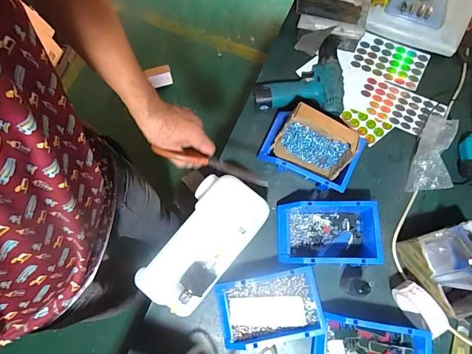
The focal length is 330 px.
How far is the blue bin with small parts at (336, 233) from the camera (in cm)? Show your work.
Endpoints: (276, 233), (380, 233)
Physical size ~ 19.9 cm
Size in pixels = 380 - 276 = 104 px
Depth = focal length * physical size / size in pixels = 330 * 19.9 / 104 = 63.1 cm
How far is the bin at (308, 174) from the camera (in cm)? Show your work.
Endpoints: (267, 131), (354, 169)
Physical size ~ 18.7 cm
Size in pixels = sqrt((354 - 267)**2 + (169 - 131)**2) = 95 px
Depth = focal length * physical size / size in pixels = 330 * 18.7 / 95 = 65.0 cm
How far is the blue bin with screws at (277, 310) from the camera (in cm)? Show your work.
Endpoints: (218, 310), (322, 310)
Physical size ~ 19.0 cm
Size in pixels = 322 - 218 = 104 px
Depth = focal length * physical size / size in pixels = 330 * 19.0 / 104 = 60.3 cm
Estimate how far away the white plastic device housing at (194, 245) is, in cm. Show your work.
Endpoints: (244, 183), (157, 304)
Physical size ~ 26.3 cm
Size in pixels = sqrt((244 - 157)**2 + (304 - 183)**2) = 149 px
Depth = focal length * physical size / size in pixels = 330 * 26.3 / 149 = 58.2 cm
